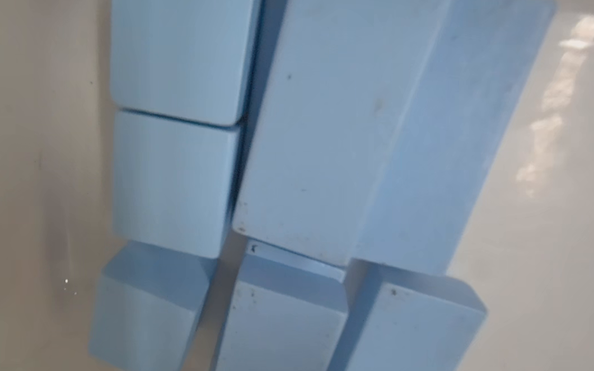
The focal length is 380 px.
Prompt: depth from camera for the point at x=288, y=298
(1) 5.6 cm
(2) 1.9 cm
(3) 9.7 cm
(4) 3.2 cm
Response: (3) 9.7 cm

Prompt: How much further away from here is the point at x=29, y=319 than the point at x=127, y=62?
(1) 0.5 cm
(2) 2.4 cm
(3) 1.2 cm
(4) 0.3 cm
Response: (2) 2.4 cm

Prompt: Please tell me the depth of the point at x=419, y=261 as seen from the camera.
(1) 2.5 cm
(2) 10.4 cm
(3) 4.0 cm
(4) 6.4 cm
Response: (2) 10.4 cm

Prompt: Seen from the camera, which is farther off, the point at x=139, y=339 or the point at x=91, y=251?
(1) the point at x=91, y=251
(2) the point at x=139, y=339
Response: (1) the point at x=91, y=251

